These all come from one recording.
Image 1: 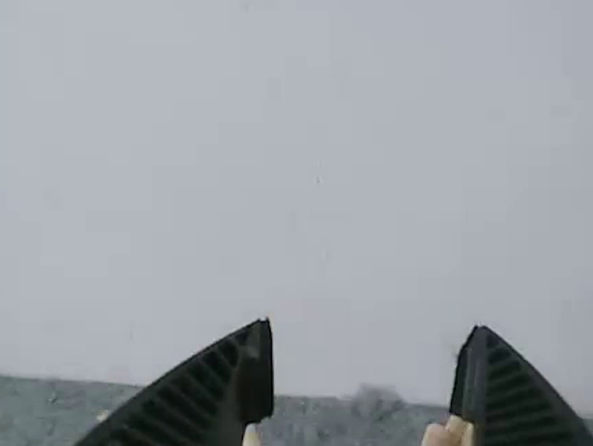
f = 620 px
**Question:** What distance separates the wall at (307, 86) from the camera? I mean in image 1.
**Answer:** Approximately 368 mm

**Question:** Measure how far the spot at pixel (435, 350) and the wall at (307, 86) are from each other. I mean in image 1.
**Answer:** Approximately 200 mm

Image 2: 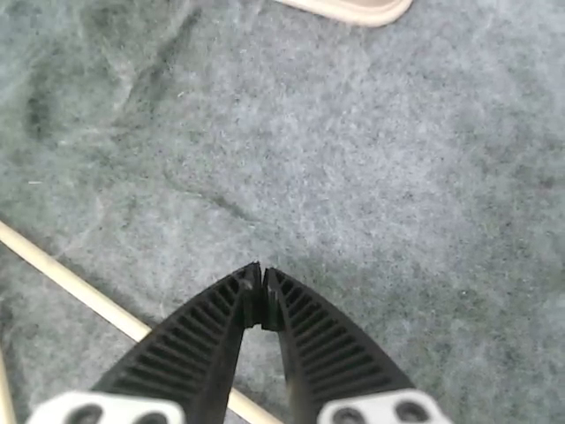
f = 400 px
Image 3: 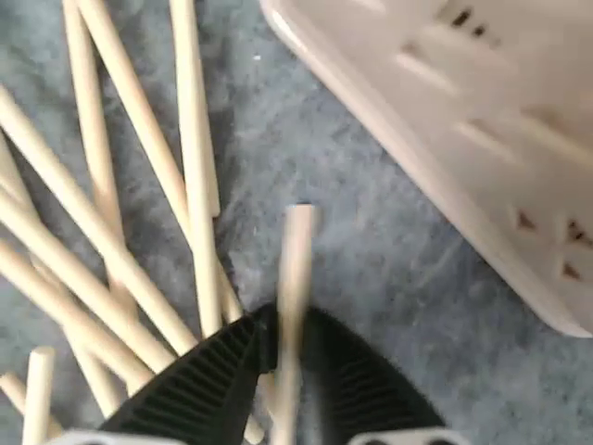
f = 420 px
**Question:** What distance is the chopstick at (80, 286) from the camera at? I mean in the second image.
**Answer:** Approximately 140 mm

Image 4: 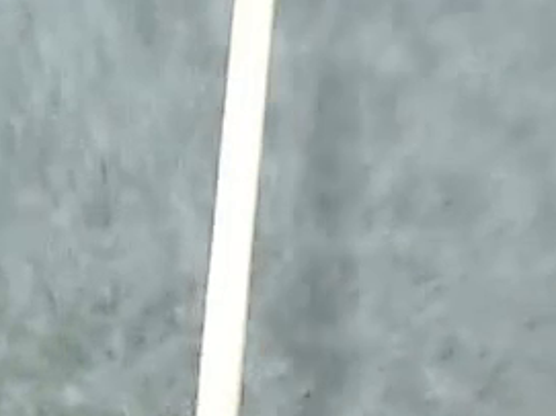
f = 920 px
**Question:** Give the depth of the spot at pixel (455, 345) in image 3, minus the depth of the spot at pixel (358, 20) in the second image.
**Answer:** -31 mm

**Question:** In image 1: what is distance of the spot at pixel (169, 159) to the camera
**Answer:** Approximately 430 mm

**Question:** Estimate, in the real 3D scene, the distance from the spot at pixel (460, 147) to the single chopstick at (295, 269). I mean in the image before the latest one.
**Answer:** Approximately 57 mm

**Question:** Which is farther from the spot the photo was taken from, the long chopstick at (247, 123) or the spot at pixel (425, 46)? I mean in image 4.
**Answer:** The spot at pixel (425, 46)

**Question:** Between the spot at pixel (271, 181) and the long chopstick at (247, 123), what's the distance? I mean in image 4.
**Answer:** Approximately 38 mm

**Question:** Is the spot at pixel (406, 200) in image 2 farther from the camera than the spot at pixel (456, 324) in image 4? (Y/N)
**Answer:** N

